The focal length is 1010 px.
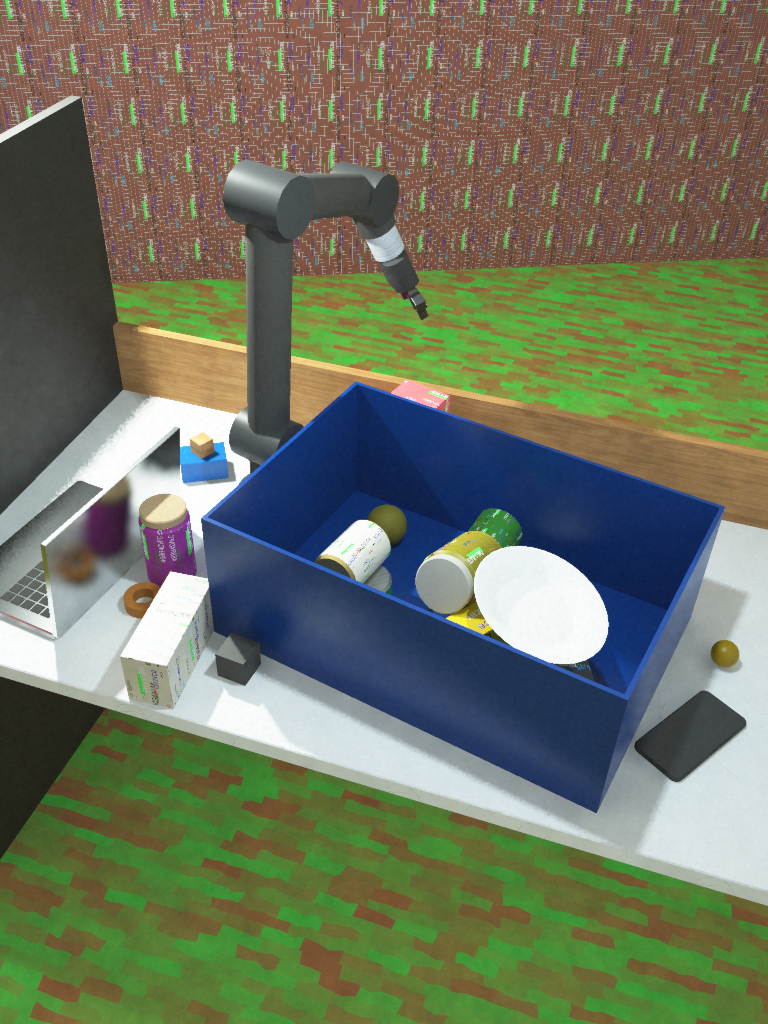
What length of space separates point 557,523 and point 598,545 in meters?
0.07

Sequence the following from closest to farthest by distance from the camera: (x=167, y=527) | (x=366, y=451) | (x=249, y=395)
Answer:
(x=167, y=527) → (x=249, y=395) → (x=366, y=451)

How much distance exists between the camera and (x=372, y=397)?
5.297 ft

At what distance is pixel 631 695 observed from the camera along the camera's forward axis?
1.15 meters

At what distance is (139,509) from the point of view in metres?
1.49

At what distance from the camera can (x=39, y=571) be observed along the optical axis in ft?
5.13

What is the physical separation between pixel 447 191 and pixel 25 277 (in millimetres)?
2354

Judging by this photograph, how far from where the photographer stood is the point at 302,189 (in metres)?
1.39

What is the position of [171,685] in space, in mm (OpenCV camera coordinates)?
(-285, 233, 1357)

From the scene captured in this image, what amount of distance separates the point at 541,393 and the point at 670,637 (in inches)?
77.59

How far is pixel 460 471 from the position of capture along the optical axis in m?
1.61

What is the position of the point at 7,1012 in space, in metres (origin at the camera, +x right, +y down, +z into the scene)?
(-0.640, 0.851, 1.717)

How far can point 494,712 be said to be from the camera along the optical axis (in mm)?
1264

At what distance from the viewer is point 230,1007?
173.2 cm

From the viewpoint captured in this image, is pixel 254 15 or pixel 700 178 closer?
pixel 254 15

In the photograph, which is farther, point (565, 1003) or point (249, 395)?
point (565, 1003)

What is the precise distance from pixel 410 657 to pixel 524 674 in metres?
0.16
